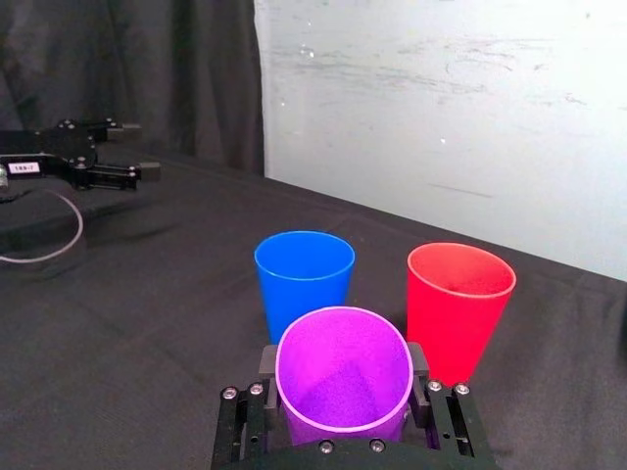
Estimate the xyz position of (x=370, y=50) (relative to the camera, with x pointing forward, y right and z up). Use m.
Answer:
(0.752, 0.105, 0.375)

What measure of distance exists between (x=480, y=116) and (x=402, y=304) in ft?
1.594

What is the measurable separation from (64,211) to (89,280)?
18.9 centimetres

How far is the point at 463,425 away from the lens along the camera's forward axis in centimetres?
14.1

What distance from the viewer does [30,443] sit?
0.212 metres

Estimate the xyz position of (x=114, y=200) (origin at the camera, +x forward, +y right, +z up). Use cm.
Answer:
(53.6, -28.4, 5.7)

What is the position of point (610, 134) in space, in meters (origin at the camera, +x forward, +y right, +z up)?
(0.578, 0.444, 0.161)

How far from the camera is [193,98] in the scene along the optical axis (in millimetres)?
875

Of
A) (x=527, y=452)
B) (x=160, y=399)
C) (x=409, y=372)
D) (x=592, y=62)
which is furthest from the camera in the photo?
(x=592, y=62)

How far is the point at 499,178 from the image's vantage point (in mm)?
694

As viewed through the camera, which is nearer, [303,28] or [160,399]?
[160,399]

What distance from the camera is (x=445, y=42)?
26.38 inches

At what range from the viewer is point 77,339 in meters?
0.287

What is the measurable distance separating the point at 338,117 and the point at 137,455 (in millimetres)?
764

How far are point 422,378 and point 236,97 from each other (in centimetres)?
87.4

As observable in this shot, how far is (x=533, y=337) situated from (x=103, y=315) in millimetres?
347

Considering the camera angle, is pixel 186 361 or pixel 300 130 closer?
pixel 186 361

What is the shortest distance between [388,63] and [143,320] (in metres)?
0.657

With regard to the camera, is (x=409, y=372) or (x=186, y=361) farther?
(x=186, y=361)

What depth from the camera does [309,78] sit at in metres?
0.859

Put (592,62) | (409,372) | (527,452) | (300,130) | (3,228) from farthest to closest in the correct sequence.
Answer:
(300,130) > (592,62) > (3,228) > (527,452) > (409,372)

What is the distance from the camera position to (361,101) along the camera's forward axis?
0.804m

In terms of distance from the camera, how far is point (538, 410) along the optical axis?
9.52 inches
